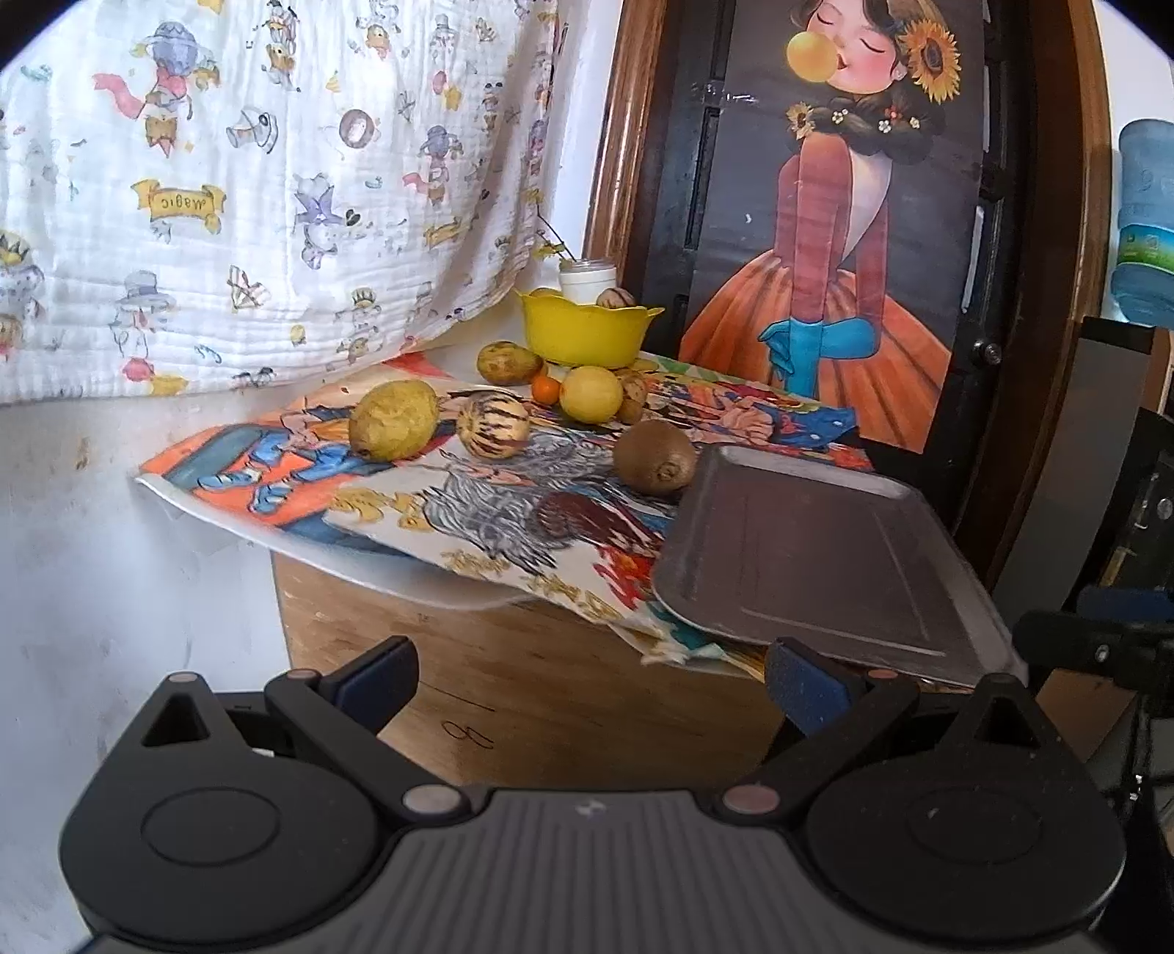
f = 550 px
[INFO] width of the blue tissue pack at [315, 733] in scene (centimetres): Not visible
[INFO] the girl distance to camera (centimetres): 94.5
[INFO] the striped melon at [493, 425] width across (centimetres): 5.3
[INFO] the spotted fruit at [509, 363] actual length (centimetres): 7.7
